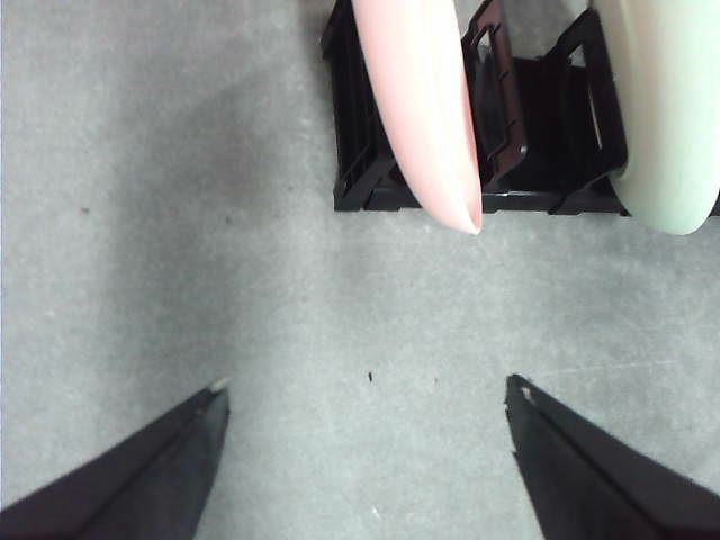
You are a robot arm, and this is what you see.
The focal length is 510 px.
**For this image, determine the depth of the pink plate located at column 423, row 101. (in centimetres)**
Approximately 19.2 cm.

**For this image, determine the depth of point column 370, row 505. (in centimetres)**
Approximately 28.7 cm.

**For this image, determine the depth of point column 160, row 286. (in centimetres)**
Approximately 27.7 cm.

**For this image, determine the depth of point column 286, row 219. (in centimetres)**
Approximately 30.9 cm.

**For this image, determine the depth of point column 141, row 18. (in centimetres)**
Approximately 30.8 cm.

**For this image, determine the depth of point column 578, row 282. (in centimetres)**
Approximately 36.7 cm.

